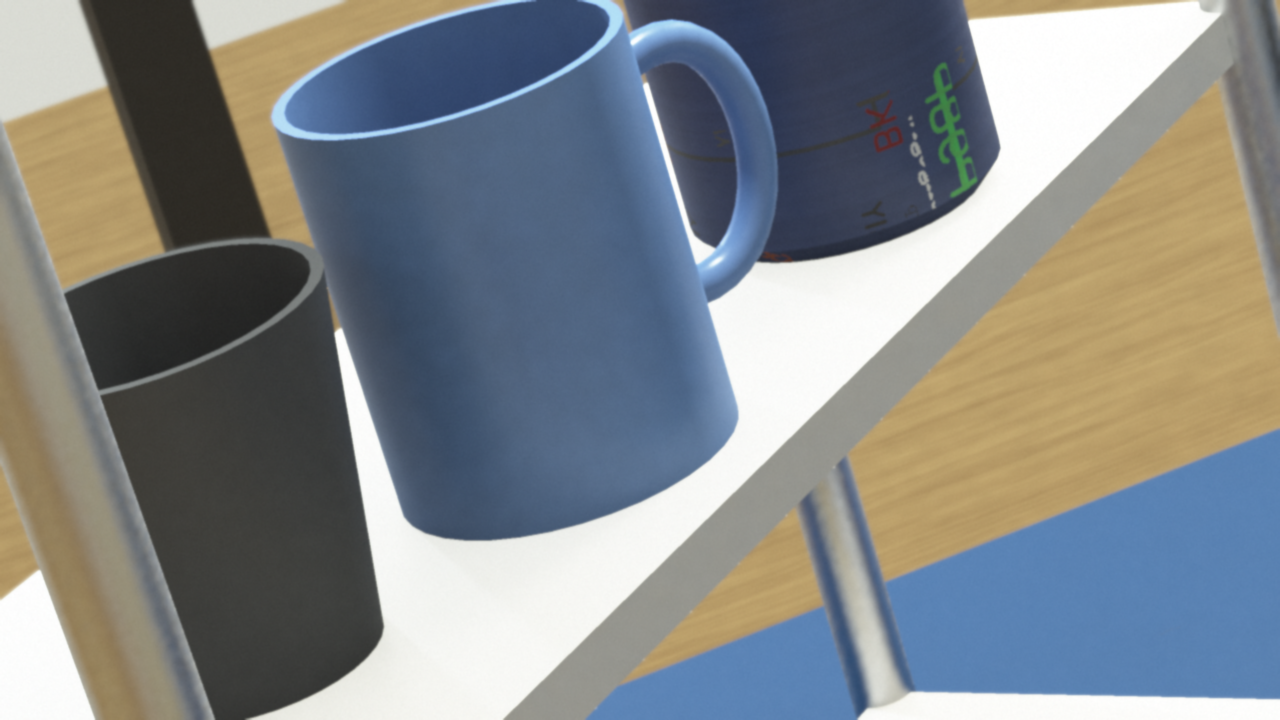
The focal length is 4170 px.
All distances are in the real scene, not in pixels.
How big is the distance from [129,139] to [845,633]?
10.249 feet

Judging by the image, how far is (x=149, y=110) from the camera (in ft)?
14.038

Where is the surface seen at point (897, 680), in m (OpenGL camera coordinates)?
(0.083, -0.103, -1.340)

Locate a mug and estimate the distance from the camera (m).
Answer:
(525, 258), 0.932 m

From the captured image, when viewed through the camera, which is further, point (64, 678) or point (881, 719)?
point (881, 719)

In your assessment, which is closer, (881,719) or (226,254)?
(226,254)

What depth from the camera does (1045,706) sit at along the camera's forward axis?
131.0cm

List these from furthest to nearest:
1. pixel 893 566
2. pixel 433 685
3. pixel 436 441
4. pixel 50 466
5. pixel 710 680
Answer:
1. pixel 893 566
2. pixel 710 680
3. pixel 436 441
4. pixel 433 685
5. pixel 50 466

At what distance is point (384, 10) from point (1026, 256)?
15.058 feet

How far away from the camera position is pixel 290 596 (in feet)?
2.946

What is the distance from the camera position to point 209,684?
90.3 centimetres

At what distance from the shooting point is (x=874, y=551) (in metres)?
1.329

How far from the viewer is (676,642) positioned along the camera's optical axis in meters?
3.531

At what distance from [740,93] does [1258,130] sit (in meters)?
0.228

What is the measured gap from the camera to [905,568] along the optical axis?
3.540 m

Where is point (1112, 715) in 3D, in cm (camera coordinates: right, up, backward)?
(14.7, -11.0, -129.2)

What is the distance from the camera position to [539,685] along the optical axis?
0.883 m

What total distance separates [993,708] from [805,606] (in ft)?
7.250
